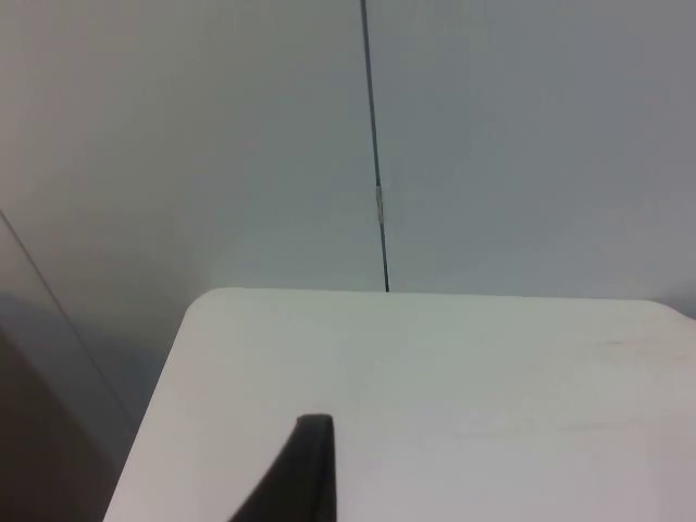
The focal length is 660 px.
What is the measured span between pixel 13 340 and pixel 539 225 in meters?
0.654

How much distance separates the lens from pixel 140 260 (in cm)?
71.6

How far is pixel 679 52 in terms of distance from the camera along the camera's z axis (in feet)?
1.588

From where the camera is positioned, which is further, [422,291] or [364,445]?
[422,291]

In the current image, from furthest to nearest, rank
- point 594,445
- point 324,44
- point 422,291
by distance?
point 422,291
point 594,445
point 324,44

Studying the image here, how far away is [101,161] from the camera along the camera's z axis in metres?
0.616

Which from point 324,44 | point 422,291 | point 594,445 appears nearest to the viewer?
point 324,44

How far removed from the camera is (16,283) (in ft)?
2.495

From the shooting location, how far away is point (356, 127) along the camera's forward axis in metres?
0.557

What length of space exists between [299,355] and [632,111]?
0.374 meters

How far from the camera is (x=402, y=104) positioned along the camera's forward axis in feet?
1.755

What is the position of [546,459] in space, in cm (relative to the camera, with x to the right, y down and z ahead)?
(16.6, 15.9, 57.3)

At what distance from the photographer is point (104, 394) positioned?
36.55 inches

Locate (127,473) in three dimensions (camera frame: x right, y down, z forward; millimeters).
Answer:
(-199, 177, 595)

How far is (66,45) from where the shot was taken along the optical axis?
526 mm

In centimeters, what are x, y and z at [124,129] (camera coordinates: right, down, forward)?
(-19.8, -12.5, 58.5)

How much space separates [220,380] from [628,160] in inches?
16.70

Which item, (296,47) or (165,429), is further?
(165,429)

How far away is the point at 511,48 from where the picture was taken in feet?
1.604

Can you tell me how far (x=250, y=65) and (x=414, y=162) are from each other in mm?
160

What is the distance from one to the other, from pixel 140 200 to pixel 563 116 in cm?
39.4

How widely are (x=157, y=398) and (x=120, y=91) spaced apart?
288mm

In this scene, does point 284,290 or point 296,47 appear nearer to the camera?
point 296,47
